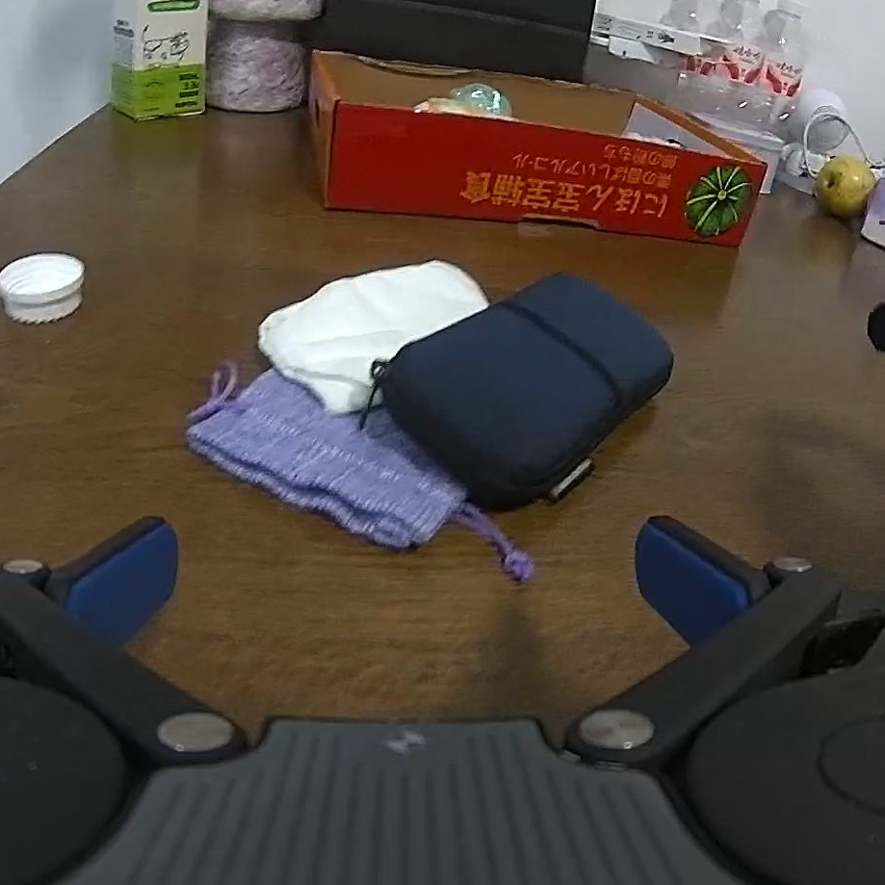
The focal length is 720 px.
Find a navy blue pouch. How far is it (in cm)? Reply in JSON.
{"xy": [509, 396], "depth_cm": 24.4}
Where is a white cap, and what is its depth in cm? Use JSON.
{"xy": [39, 288], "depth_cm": 29.3}
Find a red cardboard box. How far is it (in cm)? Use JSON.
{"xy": [580, 157], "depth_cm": 46.7}
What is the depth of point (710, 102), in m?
0.756
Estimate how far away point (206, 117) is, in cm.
64.1
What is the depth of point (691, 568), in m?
0.115
